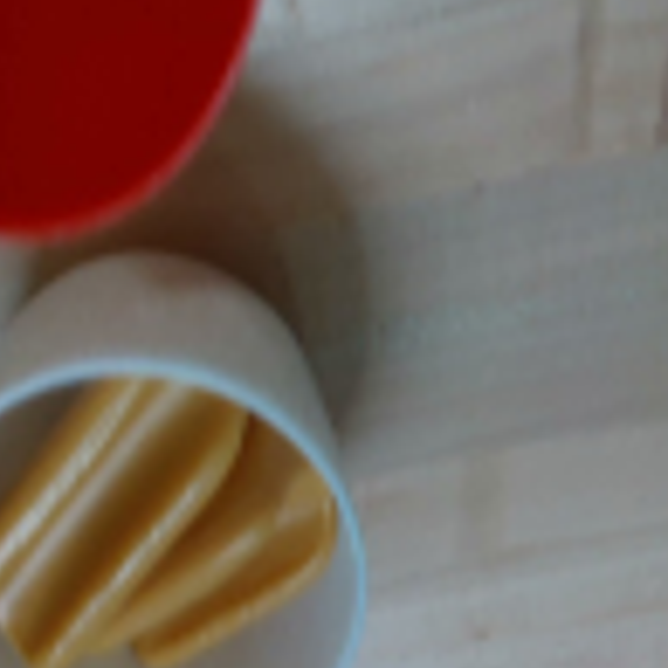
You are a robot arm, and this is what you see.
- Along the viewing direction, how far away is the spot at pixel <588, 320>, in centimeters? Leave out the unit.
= 23.7
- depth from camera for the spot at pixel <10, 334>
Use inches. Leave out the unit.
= 8.0
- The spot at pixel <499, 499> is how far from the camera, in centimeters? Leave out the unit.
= 27.3
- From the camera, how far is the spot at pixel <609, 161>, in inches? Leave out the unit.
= 8.4
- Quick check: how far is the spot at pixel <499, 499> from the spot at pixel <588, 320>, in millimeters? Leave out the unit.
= 58
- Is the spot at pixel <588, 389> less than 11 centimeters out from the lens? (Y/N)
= N.
